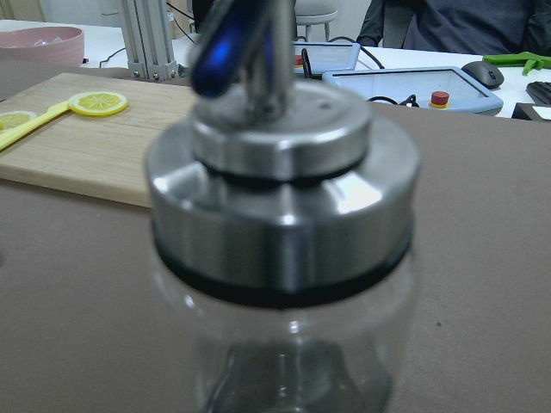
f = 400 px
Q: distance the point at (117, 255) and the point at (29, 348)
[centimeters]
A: 8.1cm
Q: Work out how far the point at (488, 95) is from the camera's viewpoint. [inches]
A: 28.6in
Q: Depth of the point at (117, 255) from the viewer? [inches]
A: 11.4in
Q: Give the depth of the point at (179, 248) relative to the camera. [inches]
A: 8.9in
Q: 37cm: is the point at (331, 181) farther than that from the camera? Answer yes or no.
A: no
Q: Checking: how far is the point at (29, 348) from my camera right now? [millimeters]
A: 227mm
